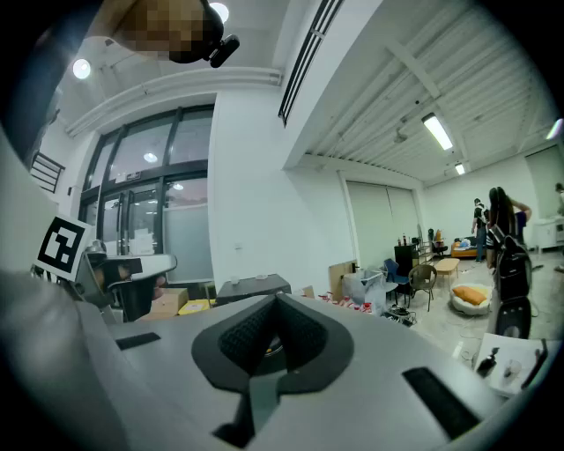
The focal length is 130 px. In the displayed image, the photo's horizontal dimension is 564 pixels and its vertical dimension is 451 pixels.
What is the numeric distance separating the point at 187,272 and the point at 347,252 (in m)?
2.609

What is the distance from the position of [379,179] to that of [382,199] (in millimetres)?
502

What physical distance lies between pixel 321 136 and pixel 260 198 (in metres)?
1.254

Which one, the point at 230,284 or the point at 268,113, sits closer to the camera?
the point at 230,284

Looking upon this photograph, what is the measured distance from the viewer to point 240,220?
5.672ft

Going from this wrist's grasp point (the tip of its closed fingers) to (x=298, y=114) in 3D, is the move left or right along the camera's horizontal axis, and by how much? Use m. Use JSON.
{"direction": "right", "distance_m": 0.206}

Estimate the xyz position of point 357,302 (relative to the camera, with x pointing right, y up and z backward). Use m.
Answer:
(1.080, -1.054, -1.560)

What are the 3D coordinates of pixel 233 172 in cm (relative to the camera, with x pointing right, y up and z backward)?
(-68.3, 80.3, -177.9)

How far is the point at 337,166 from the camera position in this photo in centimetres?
220.0

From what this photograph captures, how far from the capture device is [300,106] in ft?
3.676

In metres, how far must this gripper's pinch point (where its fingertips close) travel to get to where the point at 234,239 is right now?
1.683

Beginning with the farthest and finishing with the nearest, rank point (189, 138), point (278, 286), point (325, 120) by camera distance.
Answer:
point (189, 138), point (325, 120), point (278, 286)

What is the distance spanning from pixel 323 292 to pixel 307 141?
2131mm

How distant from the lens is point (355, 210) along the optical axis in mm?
2419

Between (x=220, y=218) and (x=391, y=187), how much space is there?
13.819 ft

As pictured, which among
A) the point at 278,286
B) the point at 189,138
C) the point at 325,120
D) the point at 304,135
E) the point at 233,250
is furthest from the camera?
the point at 189,138

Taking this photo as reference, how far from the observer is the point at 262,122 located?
201.1 centimetres

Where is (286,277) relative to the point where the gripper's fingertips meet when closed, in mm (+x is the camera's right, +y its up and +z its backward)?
(98, -651, -1673)

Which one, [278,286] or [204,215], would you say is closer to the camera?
[278,286]

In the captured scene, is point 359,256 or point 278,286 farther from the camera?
point 359,256

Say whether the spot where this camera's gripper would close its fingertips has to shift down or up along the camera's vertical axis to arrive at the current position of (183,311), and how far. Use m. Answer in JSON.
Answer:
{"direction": "down", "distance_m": 0.880}

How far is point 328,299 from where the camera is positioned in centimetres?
146.3

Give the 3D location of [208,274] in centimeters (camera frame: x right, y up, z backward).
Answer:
(-109.3, -71.5, -181.5)

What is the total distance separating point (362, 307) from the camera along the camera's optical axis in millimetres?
1198

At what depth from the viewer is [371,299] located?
1.490 meters

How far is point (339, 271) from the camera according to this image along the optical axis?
197.1 cm

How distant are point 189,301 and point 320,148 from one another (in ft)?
9.628
